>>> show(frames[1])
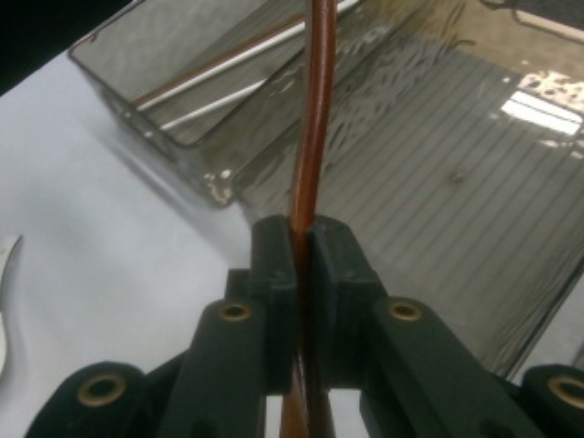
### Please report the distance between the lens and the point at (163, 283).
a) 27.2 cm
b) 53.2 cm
a) 27.2 cm

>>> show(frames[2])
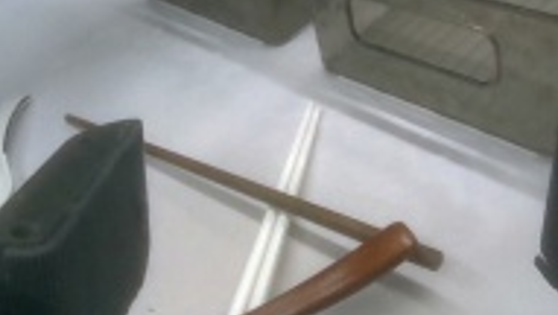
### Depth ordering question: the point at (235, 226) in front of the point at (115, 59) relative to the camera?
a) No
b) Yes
b) Yes

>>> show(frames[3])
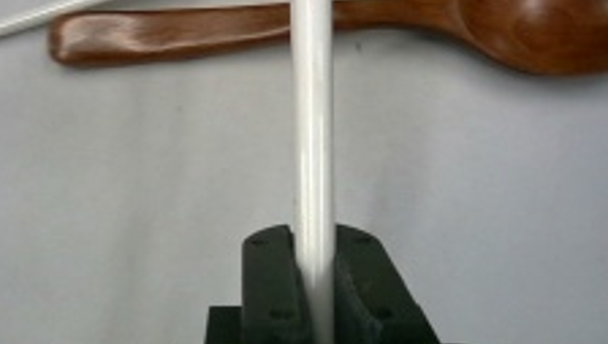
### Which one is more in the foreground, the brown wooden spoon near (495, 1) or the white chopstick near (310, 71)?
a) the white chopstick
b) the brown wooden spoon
a) the white chopstick

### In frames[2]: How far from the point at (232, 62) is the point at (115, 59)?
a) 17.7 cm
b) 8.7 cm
b) 8.7 cm

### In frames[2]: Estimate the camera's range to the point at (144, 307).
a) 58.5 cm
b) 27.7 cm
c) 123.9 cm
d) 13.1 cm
b) 27.7 cm

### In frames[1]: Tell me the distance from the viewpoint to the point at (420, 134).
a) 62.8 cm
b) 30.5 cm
b) 30.5 cm

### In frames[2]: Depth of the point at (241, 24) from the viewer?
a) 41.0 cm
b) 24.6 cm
a) 41.0 cm

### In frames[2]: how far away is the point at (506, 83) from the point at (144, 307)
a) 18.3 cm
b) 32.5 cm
a) 18.3 cm

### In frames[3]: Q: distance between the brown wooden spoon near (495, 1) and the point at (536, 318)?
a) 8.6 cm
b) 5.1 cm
a) 8.6 cm

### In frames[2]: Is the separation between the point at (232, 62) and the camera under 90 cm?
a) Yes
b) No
a) Yes

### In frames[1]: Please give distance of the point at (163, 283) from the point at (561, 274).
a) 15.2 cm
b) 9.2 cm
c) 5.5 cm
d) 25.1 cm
d) 25.1 cm

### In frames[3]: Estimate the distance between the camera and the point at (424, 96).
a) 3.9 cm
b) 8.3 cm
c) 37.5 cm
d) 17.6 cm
d) 17.6 cm

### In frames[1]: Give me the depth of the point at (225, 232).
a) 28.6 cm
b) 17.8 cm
a) 28.6 cm

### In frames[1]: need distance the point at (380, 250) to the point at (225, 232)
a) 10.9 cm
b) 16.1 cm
a) 10.9 cm

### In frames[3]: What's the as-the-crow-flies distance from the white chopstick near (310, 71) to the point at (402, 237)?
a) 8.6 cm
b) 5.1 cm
a) 8.6 cm

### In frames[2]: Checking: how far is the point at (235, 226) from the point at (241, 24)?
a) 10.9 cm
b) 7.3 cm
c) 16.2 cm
c) 16.2 cm

